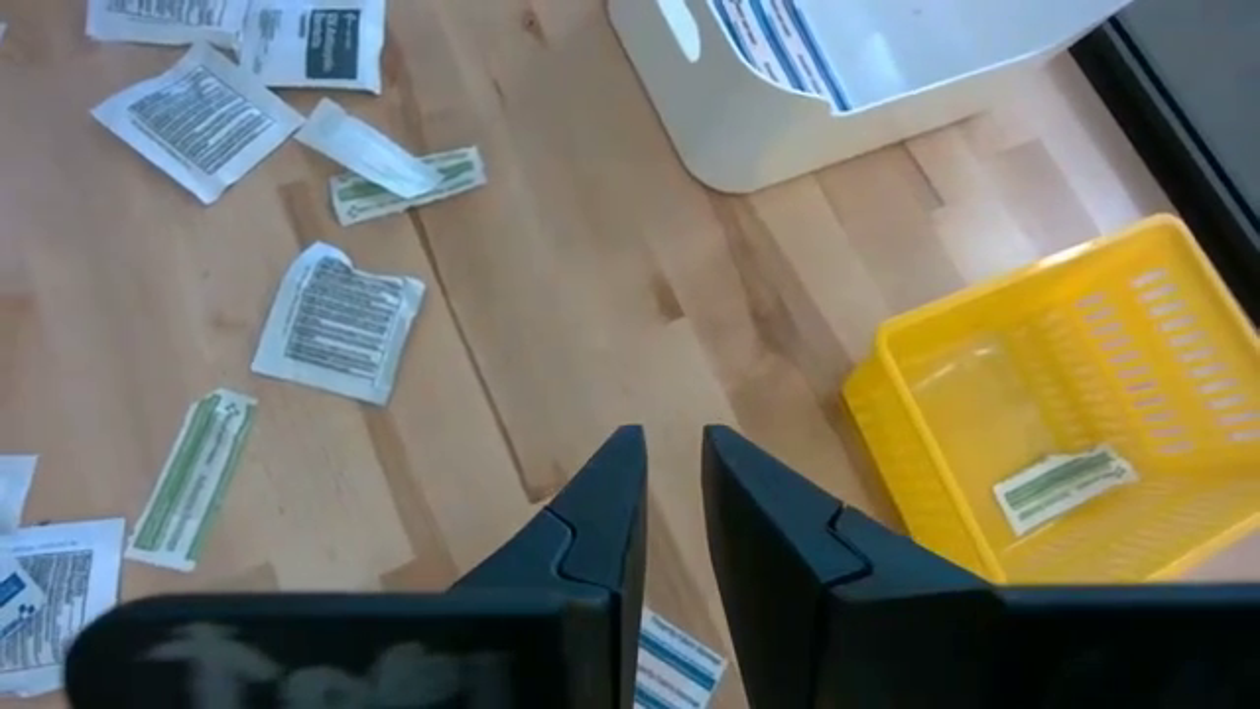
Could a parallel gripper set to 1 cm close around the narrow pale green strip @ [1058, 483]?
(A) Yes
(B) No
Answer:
(B) No
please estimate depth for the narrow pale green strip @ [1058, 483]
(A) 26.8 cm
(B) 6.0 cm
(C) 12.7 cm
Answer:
(A) 26.8 cm
